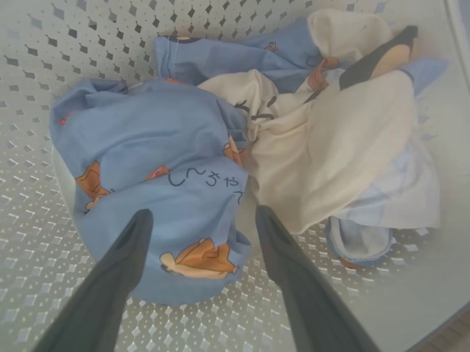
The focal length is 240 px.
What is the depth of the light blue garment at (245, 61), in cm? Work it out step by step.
Real size ≈ 12.1 cm
Edge pixels: (157, 73), (319, 52)
Size in pixels = √((319 − 157)² + (73 − 52)²) = 163 px
Depth = focal length × real size / size in pixels = 240 × 12.1 / 163 = 17.8 cm
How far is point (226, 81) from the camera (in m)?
0.177
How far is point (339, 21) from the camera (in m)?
0.156
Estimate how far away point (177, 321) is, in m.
0.181
